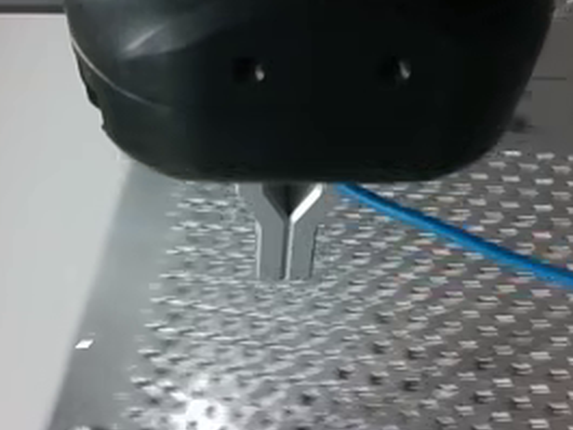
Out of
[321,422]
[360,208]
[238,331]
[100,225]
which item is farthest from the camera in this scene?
[100,225]

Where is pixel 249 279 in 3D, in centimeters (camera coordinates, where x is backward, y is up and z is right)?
(-45.5, -4.5, -2.6)

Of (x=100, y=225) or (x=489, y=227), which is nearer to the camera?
(x=489, y=227)

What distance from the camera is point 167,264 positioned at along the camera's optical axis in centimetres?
47.2

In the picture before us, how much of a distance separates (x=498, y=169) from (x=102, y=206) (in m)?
0.302

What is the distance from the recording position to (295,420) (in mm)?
406

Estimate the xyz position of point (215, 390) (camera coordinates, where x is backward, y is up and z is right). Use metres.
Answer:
(-0.423, -0.114, -0.046)

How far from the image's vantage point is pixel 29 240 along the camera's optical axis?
521 mm

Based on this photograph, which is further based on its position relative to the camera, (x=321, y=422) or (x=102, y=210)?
(x=102, y=210)

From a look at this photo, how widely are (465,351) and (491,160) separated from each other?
0.449ft

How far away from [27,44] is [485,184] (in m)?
0.457

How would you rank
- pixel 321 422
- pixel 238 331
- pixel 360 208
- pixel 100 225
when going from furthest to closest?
pixel 100 225 → pixel 360 208 → pixel 238 331 → pixel 321 422

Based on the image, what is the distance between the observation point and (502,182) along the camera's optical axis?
45.8 centimetres

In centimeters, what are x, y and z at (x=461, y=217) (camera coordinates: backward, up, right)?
(-45.1, -0.2, 11.7)

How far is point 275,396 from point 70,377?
0.480 ft

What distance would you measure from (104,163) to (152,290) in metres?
0.145

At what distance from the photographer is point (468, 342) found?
0.412 metres

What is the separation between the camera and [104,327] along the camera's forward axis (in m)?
0.457

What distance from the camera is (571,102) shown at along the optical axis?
18.77 inches

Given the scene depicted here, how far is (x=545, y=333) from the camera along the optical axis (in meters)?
0.407

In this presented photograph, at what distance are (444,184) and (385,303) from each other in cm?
9.6

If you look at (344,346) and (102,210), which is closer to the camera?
(344,346)

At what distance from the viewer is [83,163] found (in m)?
0.556
